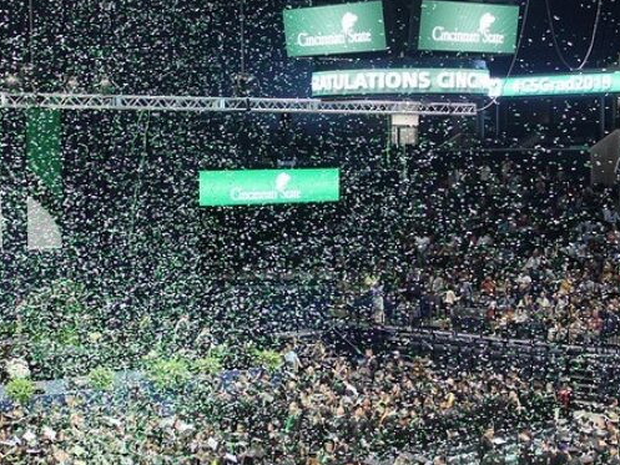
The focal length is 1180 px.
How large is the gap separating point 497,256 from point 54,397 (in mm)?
11570

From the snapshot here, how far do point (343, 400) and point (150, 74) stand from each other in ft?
40.0

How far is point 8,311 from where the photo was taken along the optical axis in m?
26.0

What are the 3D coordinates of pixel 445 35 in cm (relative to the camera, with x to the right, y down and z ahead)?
(277, -403, 2421)

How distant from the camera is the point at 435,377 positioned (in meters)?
21.6

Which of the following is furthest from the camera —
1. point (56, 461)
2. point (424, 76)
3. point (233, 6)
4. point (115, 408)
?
point (233, 6)

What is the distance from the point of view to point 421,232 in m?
30.1

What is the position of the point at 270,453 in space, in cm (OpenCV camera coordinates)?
(-56, 312, 1657)

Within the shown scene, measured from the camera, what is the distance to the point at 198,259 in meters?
28.8

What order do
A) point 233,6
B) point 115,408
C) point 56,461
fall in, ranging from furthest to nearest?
1. point 233,6
2. point 115,408
3. point 56,461

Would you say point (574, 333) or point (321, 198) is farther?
point (321, 198)

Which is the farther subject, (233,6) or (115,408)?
(233,6)

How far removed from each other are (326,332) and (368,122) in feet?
26.5

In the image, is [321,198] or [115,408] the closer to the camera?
[115,408]

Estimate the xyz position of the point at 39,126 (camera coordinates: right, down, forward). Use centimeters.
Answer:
(-613, -240, 2641)

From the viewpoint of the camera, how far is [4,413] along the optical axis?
1831 cm

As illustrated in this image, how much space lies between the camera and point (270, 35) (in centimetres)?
3108

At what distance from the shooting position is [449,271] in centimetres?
2781

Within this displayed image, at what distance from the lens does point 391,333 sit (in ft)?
85.0

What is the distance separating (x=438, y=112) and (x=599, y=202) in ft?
14.6

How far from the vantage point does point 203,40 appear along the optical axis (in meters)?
29.1

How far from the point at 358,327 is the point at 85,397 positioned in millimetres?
7681

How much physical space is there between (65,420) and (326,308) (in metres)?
10.7
